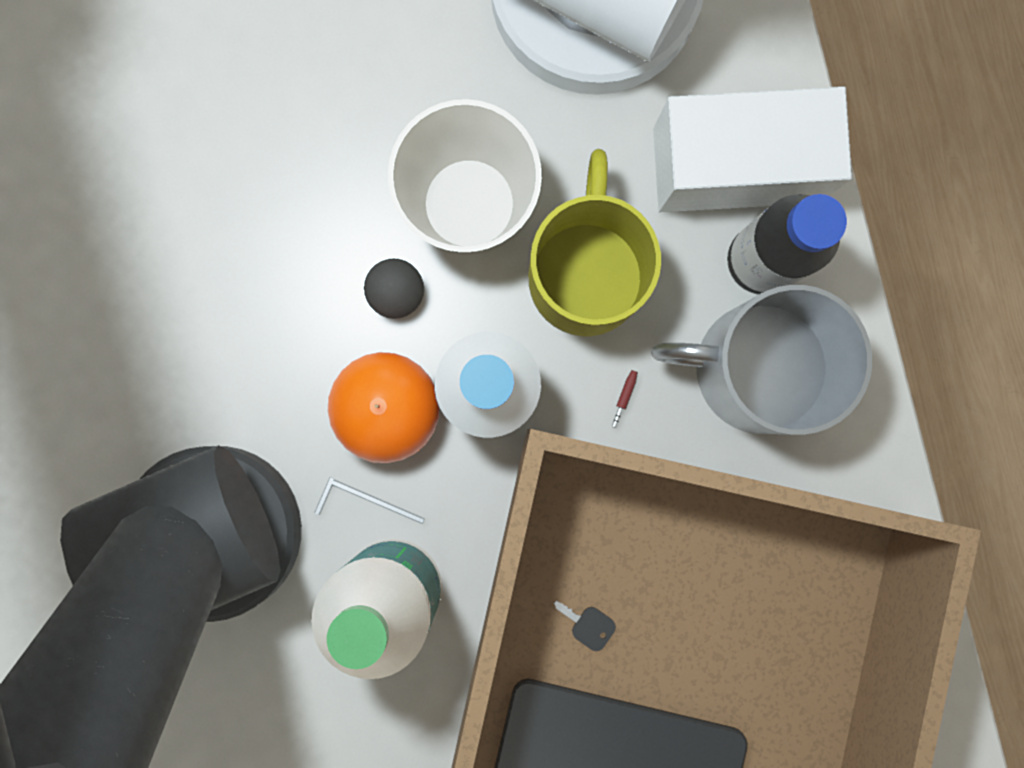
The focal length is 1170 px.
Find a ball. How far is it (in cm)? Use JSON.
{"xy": [393, 288], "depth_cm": 74.4}
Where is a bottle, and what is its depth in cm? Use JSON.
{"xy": [787, 242], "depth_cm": 66.3}
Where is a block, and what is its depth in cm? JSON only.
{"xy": [750, 148], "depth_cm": 71.1}
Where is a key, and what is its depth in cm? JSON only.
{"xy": [590, 626], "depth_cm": 76.9}
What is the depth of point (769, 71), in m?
0.791
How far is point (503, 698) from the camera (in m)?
0.770
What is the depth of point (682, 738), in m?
0.762
